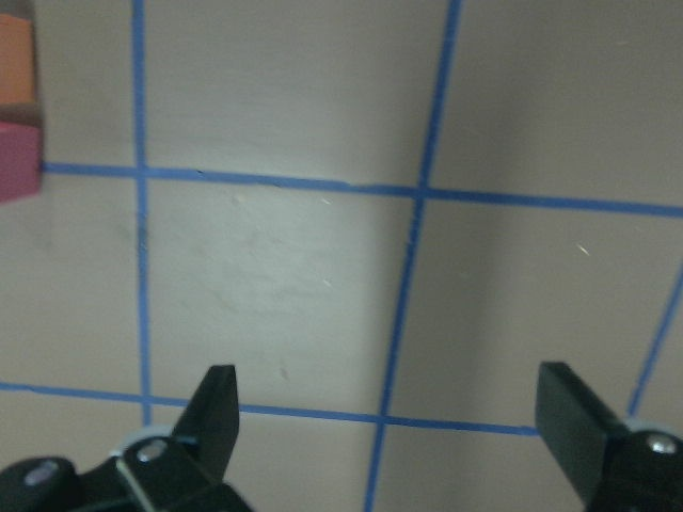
- What is the depth value of point x=313, y=287, in cm? Digits only.
= 42.8
- In terms of distance from the camera, does point x=461, y=380 exceed point x=605, y=419?
= Yes
- What's the depth of point x=227, y=318 in this frame, in cm? Digits only.
= 44.2
